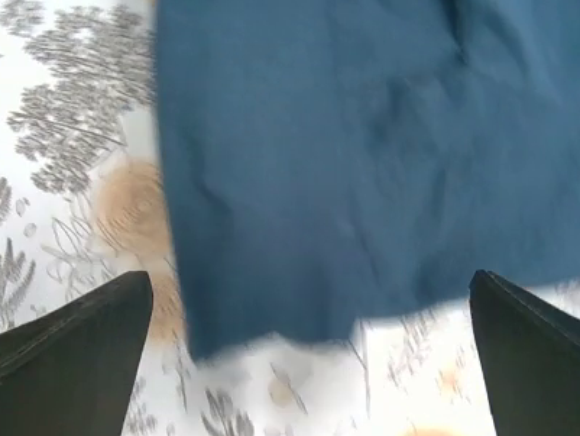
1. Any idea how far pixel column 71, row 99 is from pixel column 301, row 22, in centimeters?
around 10.5 centimeters
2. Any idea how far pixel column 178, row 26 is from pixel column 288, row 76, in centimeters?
around 5.1 centimeters
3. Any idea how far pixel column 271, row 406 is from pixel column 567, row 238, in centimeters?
around 15.8 centimeters
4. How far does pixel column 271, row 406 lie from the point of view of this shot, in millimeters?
around 246 millimeters
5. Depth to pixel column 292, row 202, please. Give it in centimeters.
around 24.9 centimeters
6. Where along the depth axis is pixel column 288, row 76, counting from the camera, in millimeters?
around 250 millimeters
